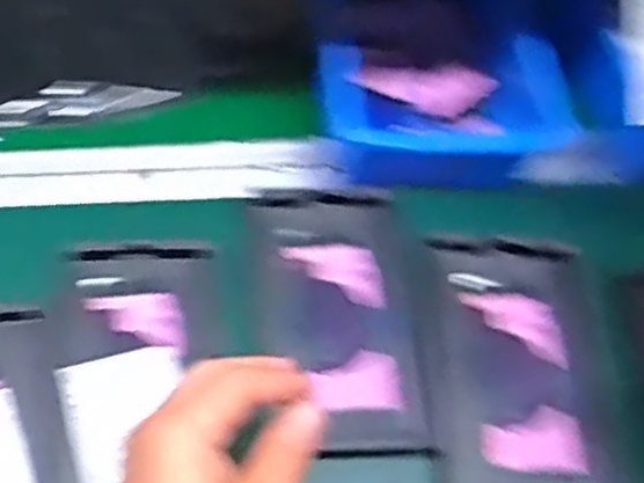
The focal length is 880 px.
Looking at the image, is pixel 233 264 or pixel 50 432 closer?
pixel 50 432

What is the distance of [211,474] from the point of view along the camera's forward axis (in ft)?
1.15

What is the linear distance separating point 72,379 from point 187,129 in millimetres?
214

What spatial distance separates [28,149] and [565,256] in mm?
342

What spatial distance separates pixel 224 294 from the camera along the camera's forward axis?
520mm

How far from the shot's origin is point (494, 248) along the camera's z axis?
22.19 inches

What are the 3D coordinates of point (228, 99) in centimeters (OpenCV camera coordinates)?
(-6.6, -10.1, 61.8)

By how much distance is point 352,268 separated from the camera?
1.781 feet

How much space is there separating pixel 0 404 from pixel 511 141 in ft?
1.09

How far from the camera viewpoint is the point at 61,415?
0.47 metres

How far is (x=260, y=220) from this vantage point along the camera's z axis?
0.54 m

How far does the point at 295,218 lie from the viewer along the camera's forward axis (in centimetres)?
54.5

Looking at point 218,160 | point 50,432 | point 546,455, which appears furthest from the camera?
point 218,160

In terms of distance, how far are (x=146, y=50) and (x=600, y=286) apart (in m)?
0.34

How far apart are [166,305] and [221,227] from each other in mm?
58

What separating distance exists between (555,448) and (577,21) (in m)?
0.26

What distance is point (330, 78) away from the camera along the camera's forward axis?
563 millimetres

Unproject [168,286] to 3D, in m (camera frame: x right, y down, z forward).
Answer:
(-0.091, 0.027, 0.516)

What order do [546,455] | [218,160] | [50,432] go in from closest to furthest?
[50,432]
[546,455]
[218,160]

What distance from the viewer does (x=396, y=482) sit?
0.49 metres

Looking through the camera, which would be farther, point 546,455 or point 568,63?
point 568,63

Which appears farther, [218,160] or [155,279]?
[218,160]

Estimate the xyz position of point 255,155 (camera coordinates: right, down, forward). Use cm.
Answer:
(-4.5, -5.8, 58.9)
